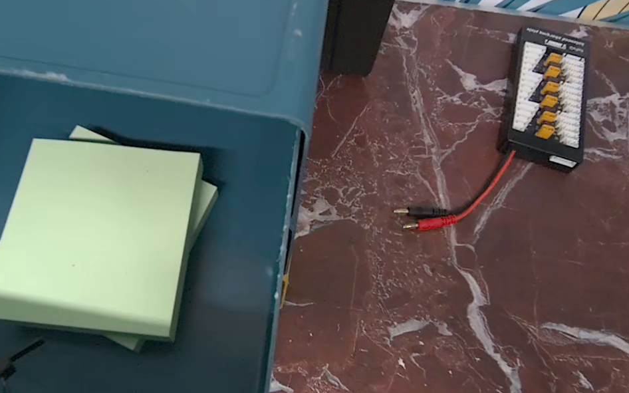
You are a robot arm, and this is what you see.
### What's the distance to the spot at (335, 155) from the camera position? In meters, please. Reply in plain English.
Looks like 0.424 meters.

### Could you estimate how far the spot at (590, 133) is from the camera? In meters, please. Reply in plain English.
Somewhere near 0.465 meters.

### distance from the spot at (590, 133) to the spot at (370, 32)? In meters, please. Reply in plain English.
Approximately 0.234 meters.

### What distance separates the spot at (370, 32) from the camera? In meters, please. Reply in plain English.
Depth: 0.414 meters.

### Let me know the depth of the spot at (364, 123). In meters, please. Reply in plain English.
Looks like 0.444 meters.

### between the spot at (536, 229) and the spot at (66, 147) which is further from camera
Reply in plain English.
The spot at (536, 229), I'd say.

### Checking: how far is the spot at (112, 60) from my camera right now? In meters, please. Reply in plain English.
Maybe 0.161 meters.

